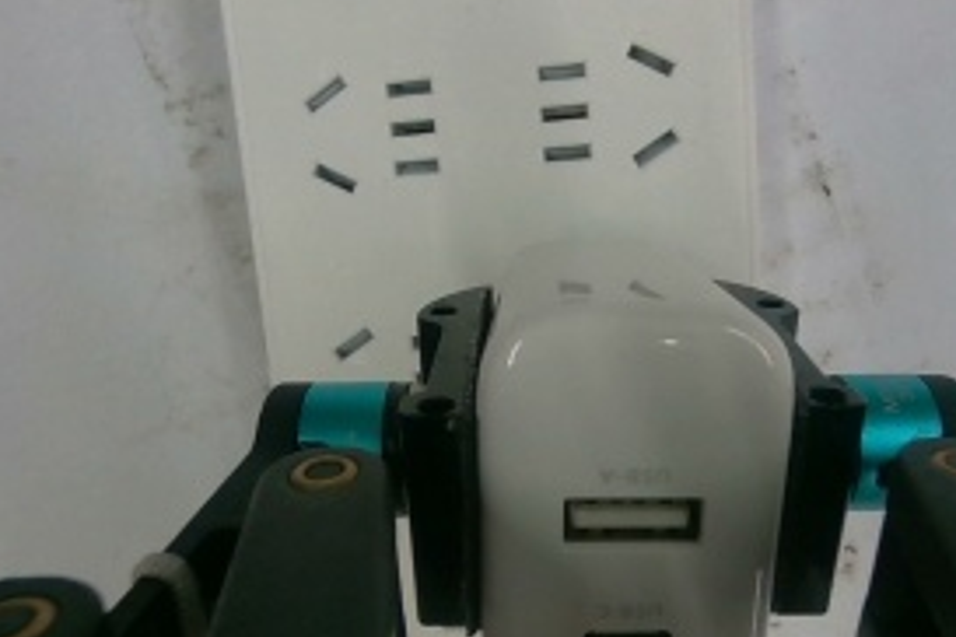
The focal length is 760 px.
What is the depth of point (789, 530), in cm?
8.9
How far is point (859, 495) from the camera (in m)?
0.090
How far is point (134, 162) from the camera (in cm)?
16.2
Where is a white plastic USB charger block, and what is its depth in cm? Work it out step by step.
Location: (621, 512)
Edges: (485, 503), (779, 503)
Span in pixels = 779 - 485 = 294 px
Actual span ≈ 3.3 cm
Distance from the camera = focal length × actual span / span in pixels = 760 × 3.3 / 294 = 8.5 cm
